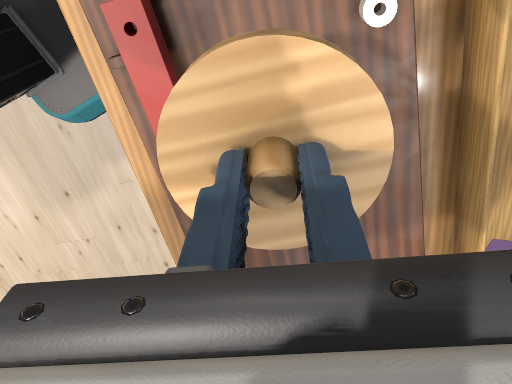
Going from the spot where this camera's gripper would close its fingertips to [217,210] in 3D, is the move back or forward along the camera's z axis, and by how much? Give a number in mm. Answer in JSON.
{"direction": "back", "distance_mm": 43}

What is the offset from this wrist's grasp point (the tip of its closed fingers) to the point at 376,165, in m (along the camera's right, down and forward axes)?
(0.045, -0.001, 0.003)

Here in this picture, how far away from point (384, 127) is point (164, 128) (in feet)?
0.299

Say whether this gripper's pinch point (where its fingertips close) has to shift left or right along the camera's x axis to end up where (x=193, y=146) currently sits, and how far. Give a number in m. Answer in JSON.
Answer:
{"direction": "left", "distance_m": 0.034}

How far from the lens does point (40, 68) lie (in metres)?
0.910

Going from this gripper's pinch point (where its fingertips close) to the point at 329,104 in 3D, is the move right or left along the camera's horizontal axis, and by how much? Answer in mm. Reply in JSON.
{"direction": "right", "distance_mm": 22}

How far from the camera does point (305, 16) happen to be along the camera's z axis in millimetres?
315

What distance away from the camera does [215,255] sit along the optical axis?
0.102m

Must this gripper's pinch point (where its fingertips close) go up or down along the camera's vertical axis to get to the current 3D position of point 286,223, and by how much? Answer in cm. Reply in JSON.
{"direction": "down", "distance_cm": 2.6}

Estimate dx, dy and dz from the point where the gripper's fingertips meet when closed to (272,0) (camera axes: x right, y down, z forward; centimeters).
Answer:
(0.6, -14.4, 14.6)

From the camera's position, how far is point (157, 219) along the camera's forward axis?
444 millimetres

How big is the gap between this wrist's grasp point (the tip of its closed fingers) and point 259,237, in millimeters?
43

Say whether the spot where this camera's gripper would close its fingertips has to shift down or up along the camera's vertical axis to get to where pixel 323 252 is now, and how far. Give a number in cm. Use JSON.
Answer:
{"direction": "down", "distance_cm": 2.6}

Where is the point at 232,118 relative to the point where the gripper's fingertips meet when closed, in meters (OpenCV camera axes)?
(-0.017, -0.020, -0.006)

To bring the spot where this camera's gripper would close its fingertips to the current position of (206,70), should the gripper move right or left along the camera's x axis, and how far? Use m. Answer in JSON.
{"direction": "left", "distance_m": 0.027}

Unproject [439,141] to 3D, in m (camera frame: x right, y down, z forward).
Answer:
(0.182, -0.050, 0.379)

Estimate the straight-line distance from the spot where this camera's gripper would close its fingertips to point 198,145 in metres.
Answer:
0.033

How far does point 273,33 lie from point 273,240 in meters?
0.096

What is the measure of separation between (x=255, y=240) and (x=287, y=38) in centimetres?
9.6

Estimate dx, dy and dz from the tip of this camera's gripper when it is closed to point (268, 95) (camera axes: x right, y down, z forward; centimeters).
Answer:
(-0.3, -2.8, -1.2)
